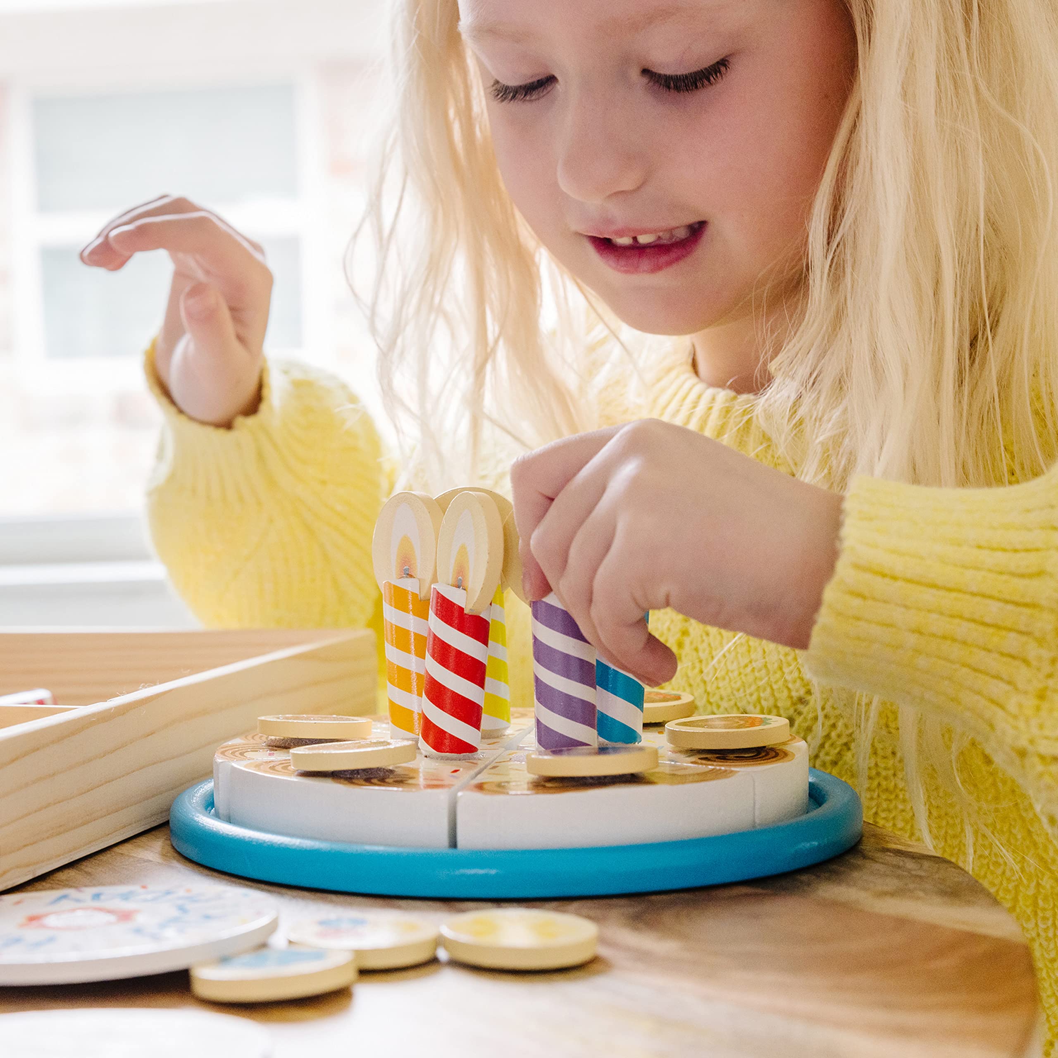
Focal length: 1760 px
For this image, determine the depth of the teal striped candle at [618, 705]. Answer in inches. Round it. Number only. 23
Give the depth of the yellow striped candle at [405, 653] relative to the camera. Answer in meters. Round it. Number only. 0.64
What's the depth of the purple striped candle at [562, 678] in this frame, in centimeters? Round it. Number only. 58
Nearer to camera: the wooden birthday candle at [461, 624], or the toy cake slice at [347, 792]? toy cake slice
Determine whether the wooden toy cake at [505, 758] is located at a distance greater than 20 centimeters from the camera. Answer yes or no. yes
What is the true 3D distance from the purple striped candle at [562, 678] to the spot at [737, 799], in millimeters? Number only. 82
